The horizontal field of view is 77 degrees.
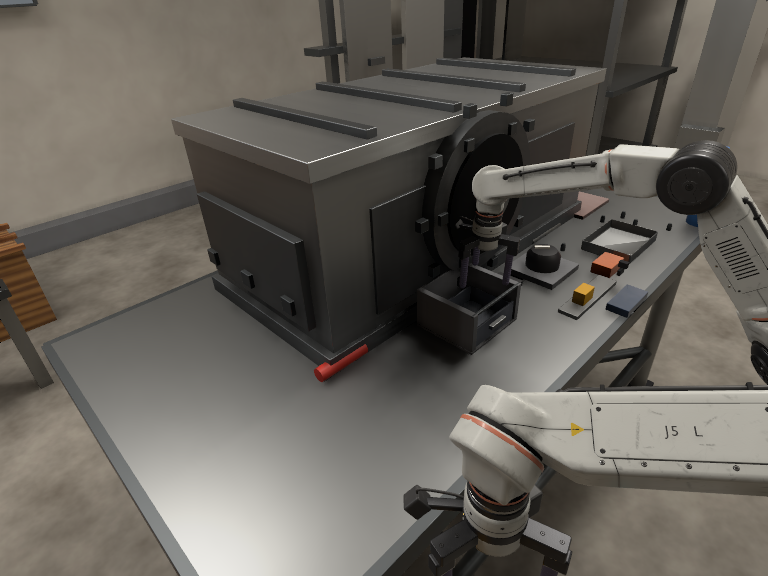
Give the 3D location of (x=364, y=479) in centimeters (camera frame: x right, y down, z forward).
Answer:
(-3.6, 35.6, 89.7)

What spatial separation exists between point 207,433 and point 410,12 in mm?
2955

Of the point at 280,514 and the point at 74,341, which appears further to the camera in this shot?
the point at 74,341

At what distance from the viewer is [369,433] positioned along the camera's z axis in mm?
988

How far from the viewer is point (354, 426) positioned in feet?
3.299

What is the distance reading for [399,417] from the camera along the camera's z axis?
1021 millimetres

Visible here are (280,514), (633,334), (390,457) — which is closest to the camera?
(280,514)

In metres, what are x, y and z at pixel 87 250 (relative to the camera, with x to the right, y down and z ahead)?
(-2.256, -0.285, 3.673)

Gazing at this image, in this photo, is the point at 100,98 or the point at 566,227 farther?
the point at 100,98

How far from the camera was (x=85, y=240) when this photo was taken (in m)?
3.825

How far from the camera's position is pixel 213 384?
1131 millimetres

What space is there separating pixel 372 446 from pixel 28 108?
12.512 ft

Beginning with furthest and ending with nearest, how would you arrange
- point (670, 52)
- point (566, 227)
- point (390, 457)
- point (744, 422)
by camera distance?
point (670, 52)
point (566, 227)
point (390, 457)
point (744, 422)

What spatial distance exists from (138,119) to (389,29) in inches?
88.33

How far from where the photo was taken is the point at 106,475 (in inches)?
76.53

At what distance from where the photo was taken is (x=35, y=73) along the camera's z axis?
3352 mm

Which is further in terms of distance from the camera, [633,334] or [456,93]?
[633,334]

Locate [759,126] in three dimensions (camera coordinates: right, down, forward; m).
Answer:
(3.227, -1.388, 4.148)

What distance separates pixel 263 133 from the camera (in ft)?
3.463

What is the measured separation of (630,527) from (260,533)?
1.420 m

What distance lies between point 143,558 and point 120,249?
2.628 metres

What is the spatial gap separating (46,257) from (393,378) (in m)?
3.580

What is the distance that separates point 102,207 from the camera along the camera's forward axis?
391.8 centimetres
